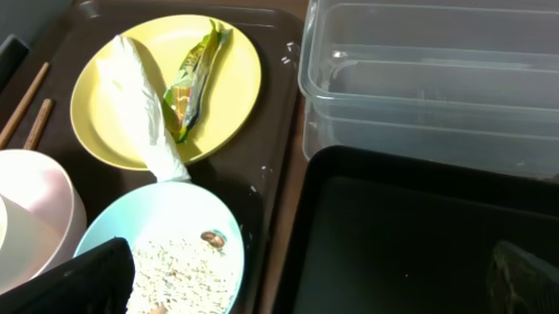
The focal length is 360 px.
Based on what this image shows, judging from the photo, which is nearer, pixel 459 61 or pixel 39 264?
pixel 39 264

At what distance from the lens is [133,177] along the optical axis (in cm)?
33.4

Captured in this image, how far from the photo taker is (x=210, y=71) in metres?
0.362

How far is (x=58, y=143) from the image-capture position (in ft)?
1.181

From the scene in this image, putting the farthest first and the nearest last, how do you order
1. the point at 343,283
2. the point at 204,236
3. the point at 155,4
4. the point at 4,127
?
the point at 155,4
the point at 4,127
the point at 204,236
the point at 343,283

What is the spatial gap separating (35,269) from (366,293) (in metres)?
0.234

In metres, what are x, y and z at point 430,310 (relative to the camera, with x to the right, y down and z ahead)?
(0.110, 0.111, 0.258)

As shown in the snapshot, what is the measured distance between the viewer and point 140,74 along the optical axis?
35.1 centimetres

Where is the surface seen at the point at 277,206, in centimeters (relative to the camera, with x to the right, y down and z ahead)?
(-0.1, 4.1, 30.7)

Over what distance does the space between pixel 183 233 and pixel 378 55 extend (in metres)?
0.248

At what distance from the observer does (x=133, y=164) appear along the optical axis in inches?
12.78

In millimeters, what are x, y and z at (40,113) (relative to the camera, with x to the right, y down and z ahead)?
(-237, -44, 371)

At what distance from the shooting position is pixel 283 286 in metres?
0.262

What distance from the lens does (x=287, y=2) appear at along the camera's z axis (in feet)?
1.367

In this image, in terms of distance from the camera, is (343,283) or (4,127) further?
(4,127)

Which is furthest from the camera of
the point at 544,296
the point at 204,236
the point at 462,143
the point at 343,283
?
the point at 204,236

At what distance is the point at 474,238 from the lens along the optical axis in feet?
0.899

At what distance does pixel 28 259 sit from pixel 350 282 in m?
0.223

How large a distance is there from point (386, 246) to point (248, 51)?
22.5cm

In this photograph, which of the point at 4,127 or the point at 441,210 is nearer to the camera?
the point at 441,210

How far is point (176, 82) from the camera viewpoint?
1.173 ft

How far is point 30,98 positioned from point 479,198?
441 mm

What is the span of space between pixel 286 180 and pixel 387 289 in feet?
0.390
